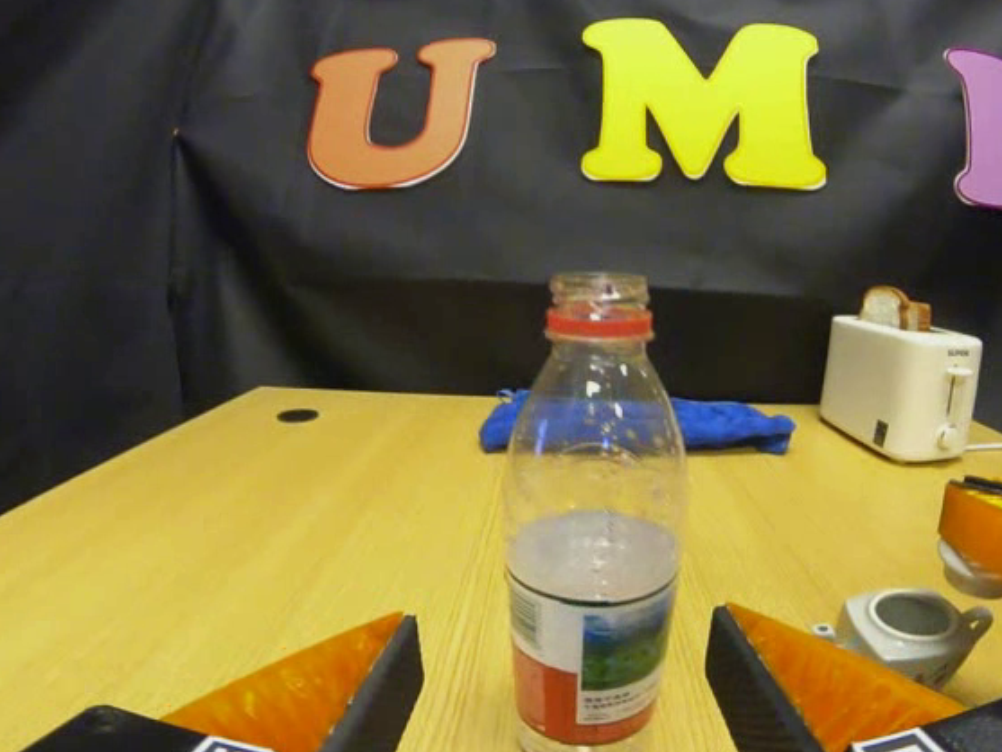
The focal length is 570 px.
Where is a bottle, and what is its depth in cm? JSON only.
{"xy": [594, 538], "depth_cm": 15.8}
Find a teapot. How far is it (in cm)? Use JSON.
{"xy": [907, 628], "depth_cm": 19.9}
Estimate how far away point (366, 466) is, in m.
0.506
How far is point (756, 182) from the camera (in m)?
0.687
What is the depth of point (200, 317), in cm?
76.4
